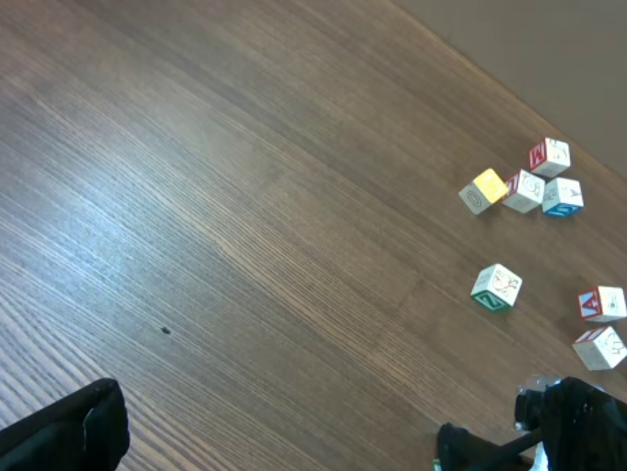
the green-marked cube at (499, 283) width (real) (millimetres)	39
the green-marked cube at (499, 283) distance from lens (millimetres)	404
